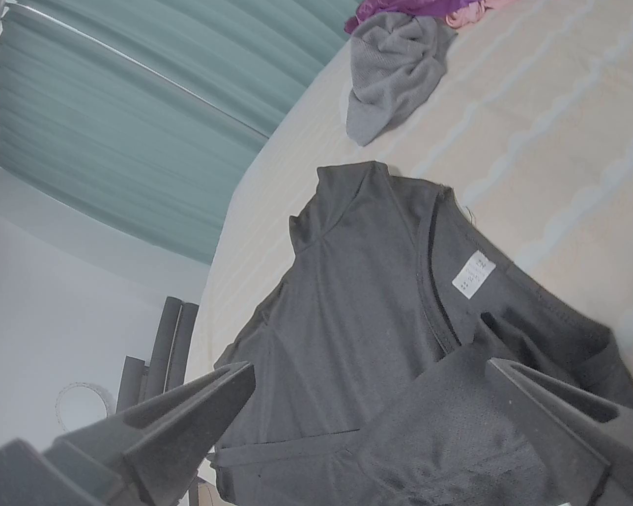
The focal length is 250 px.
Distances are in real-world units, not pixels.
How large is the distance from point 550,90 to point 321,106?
676mm

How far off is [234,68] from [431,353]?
1.702 meters

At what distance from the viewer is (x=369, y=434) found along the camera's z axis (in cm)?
17.6

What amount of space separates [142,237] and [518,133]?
2.956 meters

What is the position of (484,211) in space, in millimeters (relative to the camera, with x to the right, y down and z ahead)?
(132, -32, 172)

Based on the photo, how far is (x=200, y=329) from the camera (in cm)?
91.8

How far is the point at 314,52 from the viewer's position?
3.965 feet

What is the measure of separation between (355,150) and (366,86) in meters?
0.106

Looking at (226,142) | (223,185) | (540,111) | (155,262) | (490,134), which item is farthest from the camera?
(155,262)

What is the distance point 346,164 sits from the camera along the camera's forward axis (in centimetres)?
40.2

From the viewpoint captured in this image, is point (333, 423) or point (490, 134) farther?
point (333, 423)

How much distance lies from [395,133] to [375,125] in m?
0.036

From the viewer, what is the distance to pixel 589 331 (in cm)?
8.5

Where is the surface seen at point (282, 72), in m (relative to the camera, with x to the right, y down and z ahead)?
(-0.235, -1.046, 1.303)

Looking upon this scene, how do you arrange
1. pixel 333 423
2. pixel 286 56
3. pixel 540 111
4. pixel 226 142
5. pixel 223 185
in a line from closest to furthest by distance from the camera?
pixel 540 111, pixel 333 423, pixel 286 56, pixel 226 142, pixel 223 185

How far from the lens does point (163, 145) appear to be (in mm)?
1648

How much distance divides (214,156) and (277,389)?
180.2 cm

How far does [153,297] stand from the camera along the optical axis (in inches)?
90.53

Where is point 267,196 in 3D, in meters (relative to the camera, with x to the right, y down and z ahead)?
(-0.154, -0.170, 0.773)

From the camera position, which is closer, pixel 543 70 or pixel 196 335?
pixel 543 70

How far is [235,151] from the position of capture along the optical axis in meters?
1.706

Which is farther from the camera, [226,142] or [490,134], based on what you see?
[226,142]

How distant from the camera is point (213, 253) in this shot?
2.628 meters
